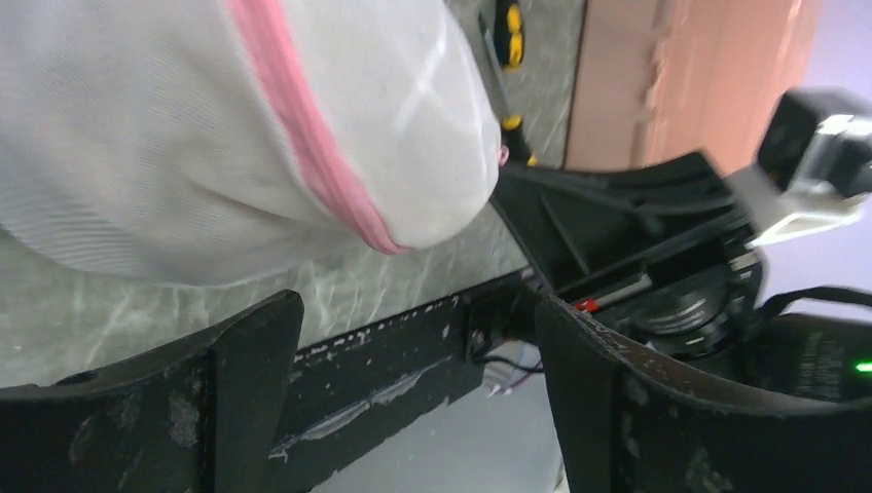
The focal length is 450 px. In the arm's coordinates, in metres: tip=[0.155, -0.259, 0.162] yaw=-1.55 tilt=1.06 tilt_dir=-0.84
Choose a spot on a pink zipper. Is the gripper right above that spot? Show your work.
Pink zipper: pixel (331, 179)
Going straight down, the gripper lands at: (200, 232)
Gap right in the picture ~ -0.031 m, ignoring height (the point only appears right of the landing spot because of the viewpoint)
Gap up in the picture ~ 0.044 m
Picture right, in the arm's axes = (cos(yaw), sin(yaw)) = (cos(-1.55), sin(-1.55)) = (0.021, -1.000)
Picture up, in the arm's axes = (-sin(yaw), cos(yaw)) = (1.000, 0.021)
Move = gap right * picture right + gap up * picture up = -0.031 * (0.021, -1.000) + 0.044 * (1.000, 0.021) = (0.043, 0.032) m
New position = tip + move = (0.155, -0.259) + (0.043, 0.032) = (0.198, -0.227) m
Length of the move = sqrt(0.043**2 + 0.032**2) = 0.054 m
Lined up (within 0.02 m)? 0.054 >= 0.02, so no
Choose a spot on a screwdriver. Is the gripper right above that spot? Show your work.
Screwdriver: pixel (513, 123)
Going straight down, the gripper lands at: (200, 232)
Gap right in the picture ~ 0.293 m
Gap up in the picture ~ 0.054 m
Picture right, in the arm's axes = (cos(yaw), sin(yaw)) = (cos(-1.55), sin(-1.55)) = (0.021, -1.000)
Picture up, in the arm's axes = (-sin(yaw), cos(yaw)) = (1.000, 0.021)
Move = gap right * picture right + gap up * picture up = 0.293 * (0.021, -1.000) + 0.054 * (1.000, 0.021) = (0.060, -0.292) m
New position = tip + move = (0.155, -0.259) + (0.060, -0.292) = (0.215, -0.551) m
Length of the move = sqrt(0.060**2 + (-0.292)**2) = 0.298 m
Lined up (within 0.02 m)? 0.298 >= 0.02, so no
